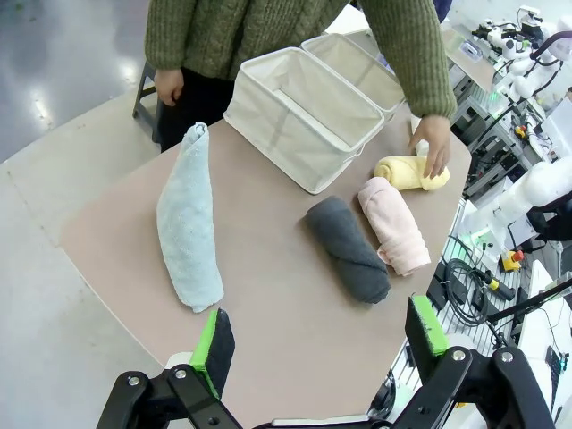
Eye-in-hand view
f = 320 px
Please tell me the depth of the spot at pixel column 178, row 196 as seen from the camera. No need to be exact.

It's about 41 centimeters away.

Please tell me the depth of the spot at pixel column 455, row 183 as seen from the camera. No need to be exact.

It's about 93 centimeters away.

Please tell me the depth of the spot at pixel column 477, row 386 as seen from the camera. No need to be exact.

It's about 8 centimeters away.

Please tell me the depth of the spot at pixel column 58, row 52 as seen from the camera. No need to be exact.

It's about 169 centimeters away.

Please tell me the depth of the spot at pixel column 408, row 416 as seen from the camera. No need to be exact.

It's about 6 centimeters away.

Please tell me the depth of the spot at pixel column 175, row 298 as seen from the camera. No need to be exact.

It's about 47 centimeters away.

